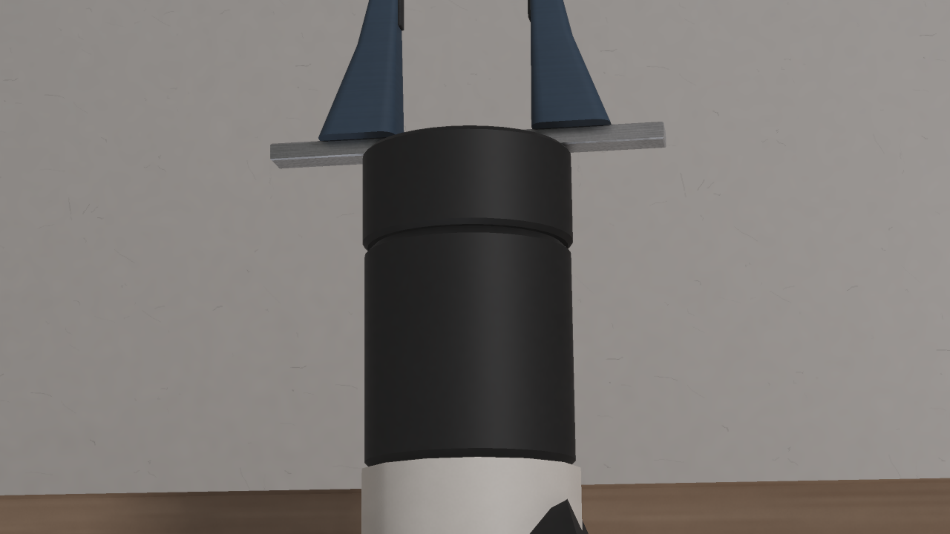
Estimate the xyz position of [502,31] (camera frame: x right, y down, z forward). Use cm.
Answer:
(2.2, -18.7, 156.3)

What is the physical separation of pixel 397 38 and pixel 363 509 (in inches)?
6.44

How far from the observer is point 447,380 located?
24.34 inches

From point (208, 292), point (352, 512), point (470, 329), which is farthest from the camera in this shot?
point (208, 292)

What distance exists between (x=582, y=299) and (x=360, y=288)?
0.569ft

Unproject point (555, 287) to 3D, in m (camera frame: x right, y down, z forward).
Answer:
(0.026, 0.007, 0.639)

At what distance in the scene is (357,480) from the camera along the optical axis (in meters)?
1.503

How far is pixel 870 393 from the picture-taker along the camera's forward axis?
1.462 meters

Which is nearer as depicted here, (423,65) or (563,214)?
(563,214)

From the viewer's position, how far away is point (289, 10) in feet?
5.225

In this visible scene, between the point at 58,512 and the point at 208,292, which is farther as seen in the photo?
the point at 208,292

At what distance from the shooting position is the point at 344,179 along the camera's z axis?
5.104ft

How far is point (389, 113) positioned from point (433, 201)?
1.93 inches

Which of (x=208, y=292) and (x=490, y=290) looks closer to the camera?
(x=490, y=290)

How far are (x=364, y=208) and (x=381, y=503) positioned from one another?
3.99 inches

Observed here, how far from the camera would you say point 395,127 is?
0.669m

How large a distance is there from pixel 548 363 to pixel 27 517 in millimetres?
273

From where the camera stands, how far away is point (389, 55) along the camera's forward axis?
2.209ft

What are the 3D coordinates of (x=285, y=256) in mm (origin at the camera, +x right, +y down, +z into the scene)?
(-149, -8, 1549)

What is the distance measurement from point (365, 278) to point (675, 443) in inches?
33.53

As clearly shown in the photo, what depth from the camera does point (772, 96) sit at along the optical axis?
1.520 metres

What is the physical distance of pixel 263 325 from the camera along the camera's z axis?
5.051ft

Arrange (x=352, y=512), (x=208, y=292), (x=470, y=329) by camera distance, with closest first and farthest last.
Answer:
(x=470, y=329)
(x=352, y=512)
(x=208, y=292)
